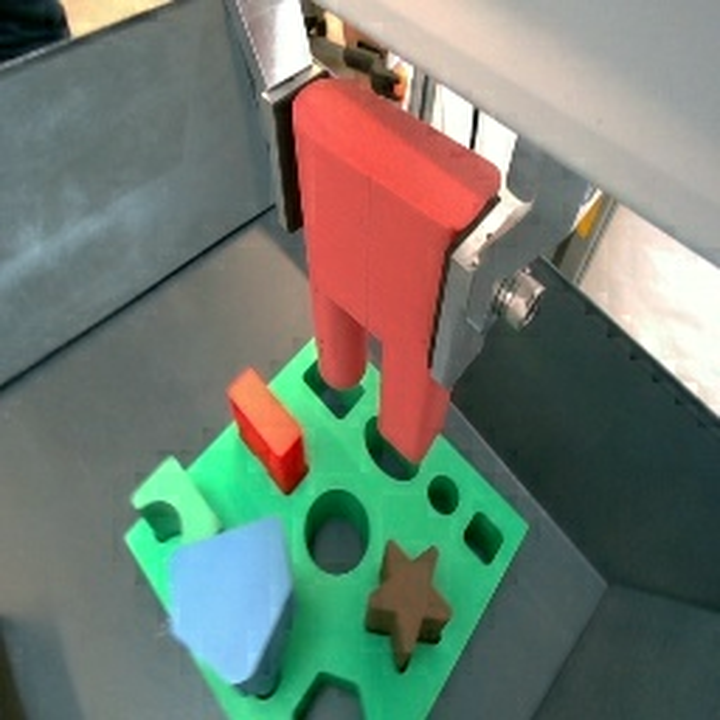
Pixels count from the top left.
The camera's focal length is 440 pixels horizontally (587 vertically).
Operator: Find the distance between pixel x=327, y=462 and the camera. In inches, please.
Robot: Roughly 14.8 in
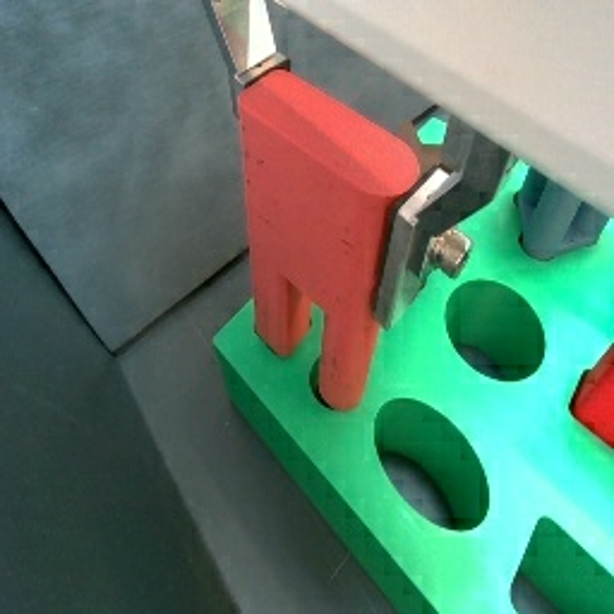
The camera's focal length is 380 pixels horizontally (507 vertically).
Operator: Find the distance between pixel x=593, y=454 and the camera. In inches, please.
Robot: Roughly 6.7 in
